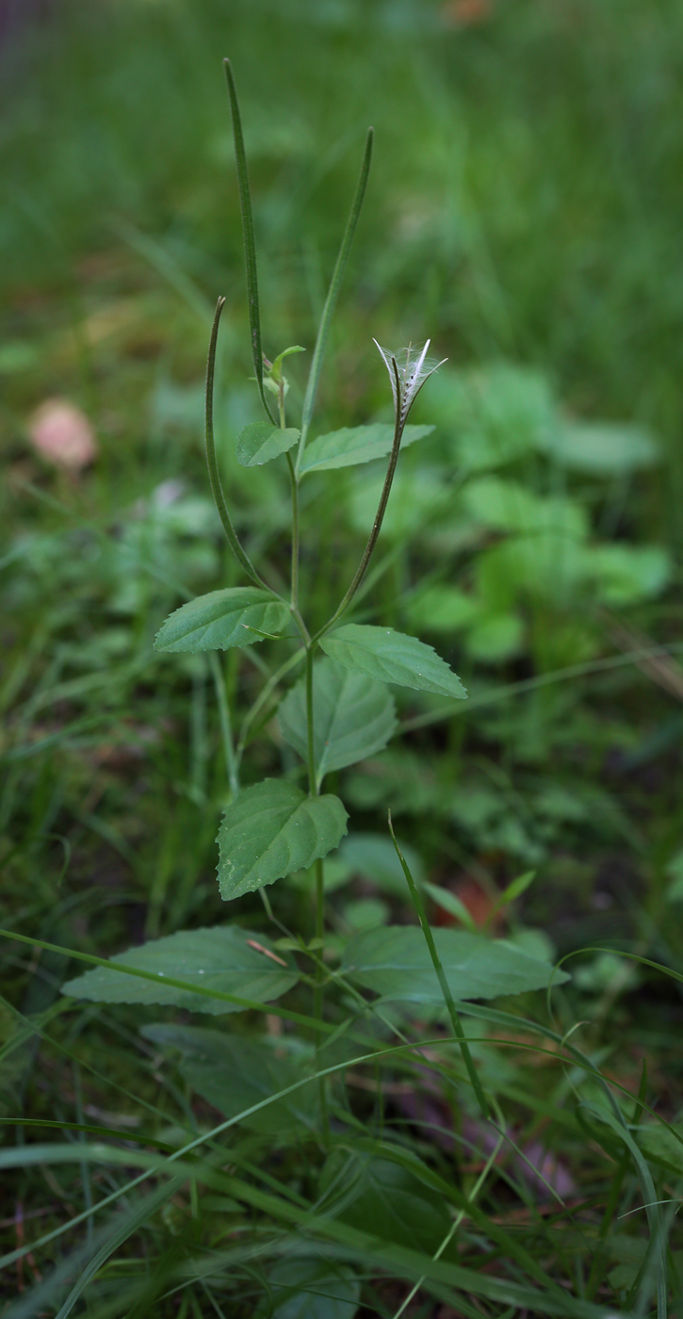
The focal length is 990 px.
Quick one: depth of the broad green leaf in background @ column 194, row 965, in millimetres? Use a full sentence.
The distance between the lens and the broad green leaf in background @ column 194, row 965 is 157 mm.
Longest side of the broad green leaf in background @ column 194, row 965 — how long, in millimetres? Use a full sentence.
The real-world length of the broad green leaf in background @ column 194, row 965 comes to approximately 37 mm.
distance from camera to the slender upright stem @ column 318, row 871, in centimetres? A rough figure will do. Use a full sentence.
From where the picture was taken, the slender upright stem @ column 318, row 871 is about 16 cm away.
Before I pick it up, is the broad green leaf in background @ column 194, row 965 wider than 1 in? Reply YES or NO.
NO
